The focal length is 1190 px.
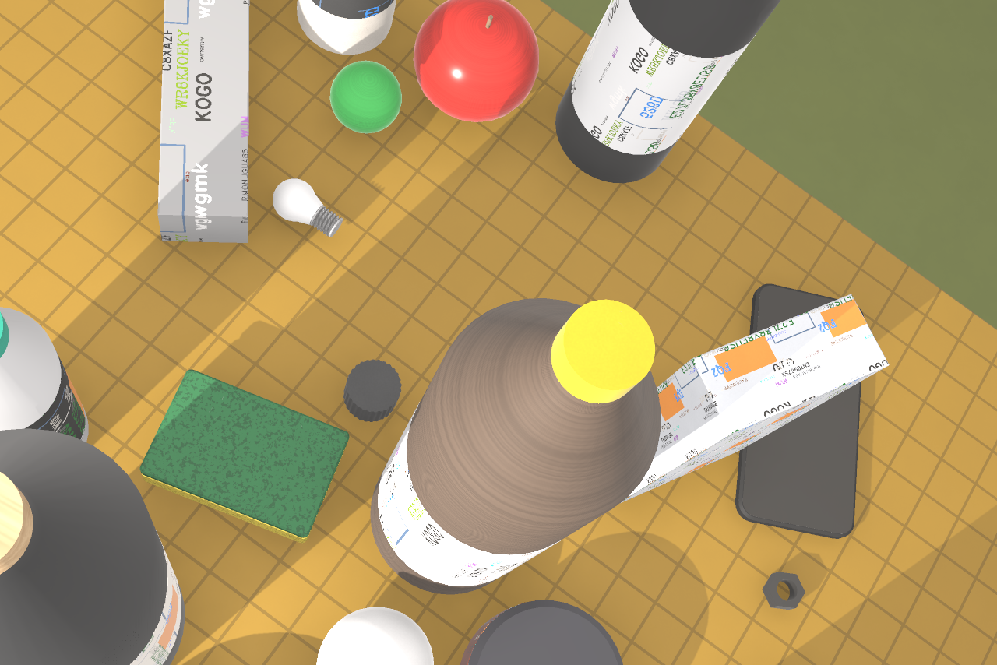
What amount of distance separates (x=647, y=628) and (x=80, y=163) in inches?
16.44

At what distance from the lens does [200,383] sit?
0.631m

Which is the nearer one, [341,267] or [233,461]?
[233,461]

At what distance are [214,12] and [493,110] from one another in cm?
17.1

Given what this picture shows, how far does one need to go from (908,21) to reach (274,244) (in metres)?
1.362

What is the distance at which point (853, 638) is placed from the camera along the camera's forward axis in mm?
686

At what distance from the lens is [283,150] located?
27.98 inches

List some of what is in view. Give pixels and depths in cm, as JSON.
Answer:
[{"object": "box", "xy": [759, 387], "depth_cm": 52.4}, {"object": "bulb", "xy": [304, 206], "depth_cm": 67.9}]

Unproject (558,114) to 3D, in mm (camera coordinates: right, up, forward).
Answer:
(38, 138, 750)

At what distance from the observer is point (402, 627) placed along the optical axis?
0.588m

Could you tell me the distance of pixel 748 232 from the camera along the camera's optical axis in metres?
0.758

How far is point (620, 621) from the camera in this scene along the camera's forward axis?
0.662 m

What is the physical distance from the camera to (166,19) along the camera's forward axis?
679 millimetres

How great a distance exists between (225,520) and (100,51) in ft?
0.961

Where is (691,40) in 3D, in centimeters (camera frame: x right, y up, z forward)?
(9.7, 14.7, 59.7)

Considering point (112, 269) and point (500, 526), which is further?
point (112, 269)

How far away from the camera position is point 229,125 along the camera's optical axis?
666mm

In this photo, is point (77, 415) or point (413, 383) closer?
point (77, 415)
